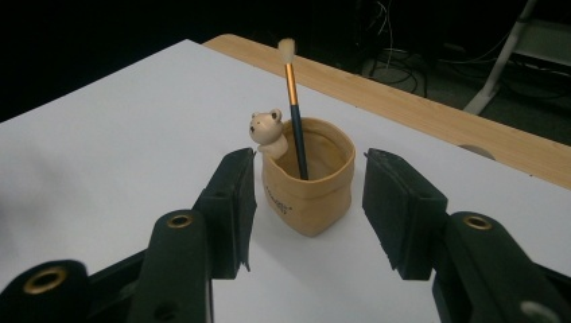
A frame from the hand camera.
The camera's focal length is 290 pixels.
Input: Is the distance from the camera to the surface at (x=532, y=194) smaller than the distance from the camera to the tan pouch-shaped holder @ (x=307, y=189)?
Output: No.
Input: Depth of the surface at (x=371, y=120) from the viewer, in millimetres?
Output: 370 millimetres.
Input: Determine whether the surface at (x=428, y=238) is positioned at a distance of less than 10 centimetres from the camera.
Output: Yes.
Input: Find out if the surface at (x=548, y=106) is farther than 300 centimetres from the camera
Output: No.
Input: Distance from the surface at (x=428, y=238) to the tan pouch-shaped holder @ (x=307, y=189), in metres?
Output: 0.140 metres.
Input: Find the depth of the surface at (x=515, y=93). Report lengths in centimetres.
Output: 148.9 centimetres.
